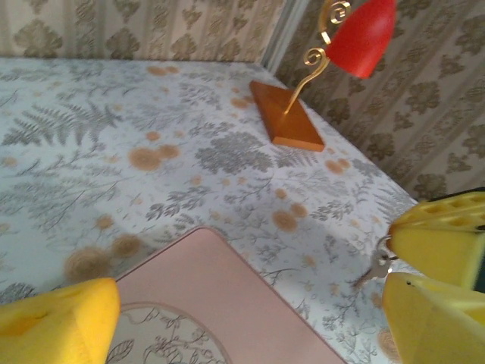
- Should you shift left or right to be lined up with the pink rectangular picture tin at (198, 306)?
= left
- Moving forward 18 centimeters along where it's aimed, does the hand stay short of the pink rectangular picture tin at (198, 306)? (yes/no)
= No.
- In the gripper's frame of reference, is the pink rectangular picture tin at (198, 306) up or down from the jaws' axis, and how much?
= Down: 10.5 centimeters.
